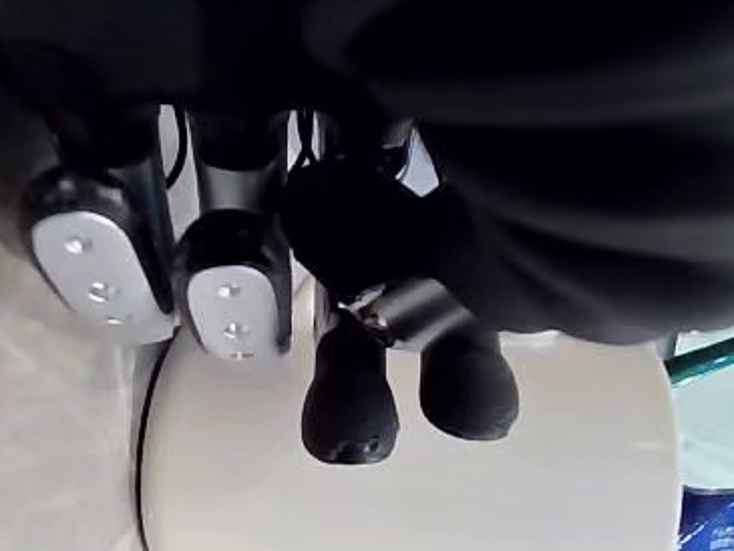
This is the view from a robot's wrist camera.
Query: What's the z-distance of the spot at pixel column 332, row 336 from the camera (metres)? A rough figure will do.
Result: Approximately 0.12 m.
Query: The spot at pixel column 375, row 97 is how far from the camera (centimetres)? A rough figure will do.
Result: Approximately 6 cm.
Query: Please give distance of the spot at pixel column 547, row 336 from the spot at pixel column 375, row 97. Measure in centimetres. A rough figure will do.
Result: Approximately 11 cm.
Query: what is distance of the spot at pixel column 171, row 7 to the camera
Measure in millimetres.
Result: Approximately 66 mm.
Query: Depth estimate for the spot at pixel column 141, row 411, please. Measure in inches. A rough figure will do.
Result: Approximately 6 in.
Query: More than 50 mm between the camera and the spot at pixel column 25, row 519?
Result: Yes.
